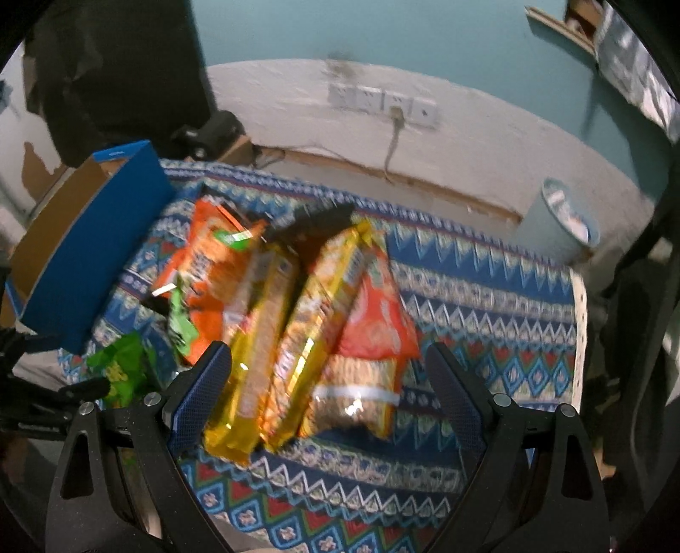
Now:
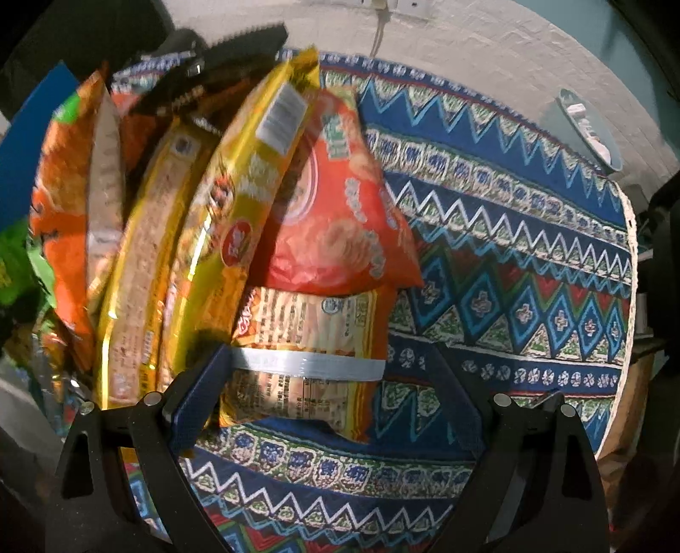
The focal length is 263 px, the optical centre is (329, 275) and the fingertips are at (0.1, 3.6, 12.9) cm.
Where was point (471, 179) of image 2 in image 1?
[452, 291]
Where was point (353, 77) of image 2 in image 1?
[384, 221]
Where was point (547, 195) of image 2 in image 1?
[506, 294]
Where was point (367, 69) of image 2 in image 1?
[393, 216]
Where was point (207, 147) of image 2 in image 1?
[295, 267]
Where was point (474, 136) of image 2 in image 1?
[457, 263]
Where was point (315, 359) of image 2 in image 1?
[366, 389]
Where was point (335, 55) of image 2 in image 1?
[372, 202]
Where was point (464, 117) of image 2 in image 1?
[452, 251]
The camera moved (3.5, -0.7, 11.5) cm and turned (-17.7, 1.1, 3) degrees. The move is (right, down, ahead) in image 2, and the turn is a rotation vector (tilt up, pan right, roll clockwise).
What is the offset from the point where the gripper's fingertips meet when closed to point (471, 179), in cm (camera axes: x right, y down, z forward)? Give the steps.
In image 1: (452, 291)
Lens distortion: too large to triangulate
Depth by eye: about 15.4 cm
Right of the camera: about 9.8 cm
Down from the camera: about -6.7 cm
From the fingertips = (right, down, depth) - fingertips = (9.8, -6.7, 15.4) - (0.1, 3.6, 12.9) = (9.7, -10.3, 2.5) cm
Would closing now pinch that exact spot? no
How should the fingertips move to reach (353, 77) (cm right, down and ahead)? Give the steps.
In image 1: (384, 221)
Lens distortion: too large to triangulate
Depth by eye: about 15.7 cm
Right of the camera: about 1.9 cm
Down from the camera: about -15.0 cm
From the fingertips = (right, down, depth) - fingertips = (1.9, -15.0, 15.7) - (0.1, 3.6, 12.9) = (1.8, -18.6, 2.8) cm
Would closing now pinch that exact spot? no
